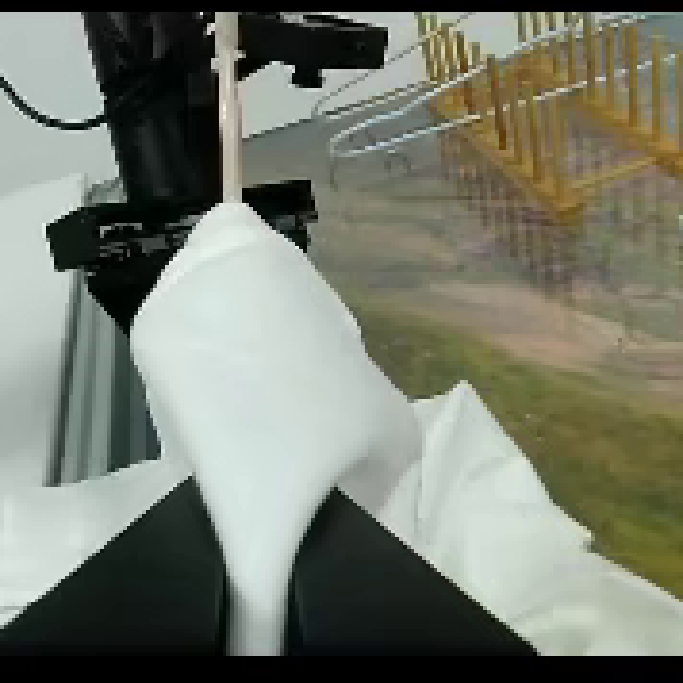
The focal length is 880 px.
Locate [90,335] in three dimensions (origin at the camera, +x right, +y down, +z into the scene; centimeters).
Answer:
(-22.9, -0.6, 78.6)

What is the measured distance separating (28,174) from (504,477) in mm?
833

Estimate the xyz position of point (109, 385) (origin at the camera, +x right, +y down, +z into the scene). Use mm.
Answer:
(-191, 36, 711)

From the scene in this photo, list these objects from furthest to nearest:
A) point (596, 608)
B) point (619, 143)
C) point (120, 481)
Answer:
point (619, 143), point (120, 481), point (596, 608)

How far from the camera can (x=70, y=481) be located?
617 millimetres

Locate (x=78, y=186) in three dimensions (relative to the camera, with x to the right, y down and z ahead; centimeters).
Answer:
(-32.7, -19.5, 108.2)

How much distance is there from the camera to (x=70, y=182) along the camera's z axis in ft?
3.610

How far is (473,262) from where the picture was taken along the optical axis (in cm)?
73.5

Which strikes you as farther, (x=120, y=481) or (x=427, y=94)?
(x=427, y=94)

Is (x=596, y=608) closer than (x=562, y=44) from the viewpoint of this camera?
Yes

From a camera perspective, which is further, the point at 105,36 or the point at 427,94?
the point at 427,94

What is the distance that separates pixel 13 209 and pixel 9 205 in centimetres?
2.3

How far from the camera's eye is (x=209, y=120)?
480 mm

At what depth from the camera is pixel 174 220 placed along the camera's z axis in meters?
0.465

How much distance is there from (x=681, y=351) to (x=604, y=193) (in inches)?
9.07

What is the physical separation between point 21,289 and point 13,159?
0.280 m

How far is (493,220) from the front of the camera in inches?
30.92

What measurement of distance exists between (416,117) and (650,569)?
67.6 cm

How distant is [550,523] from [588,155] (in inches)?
18.71

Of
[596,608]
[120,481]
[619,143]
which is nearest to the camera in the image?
[596,608]

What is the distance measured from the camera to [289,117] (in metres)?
1.086

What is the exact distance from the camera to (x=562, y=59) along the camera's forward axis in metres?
1.019

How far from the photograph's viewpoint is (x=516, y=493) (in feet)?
1.586
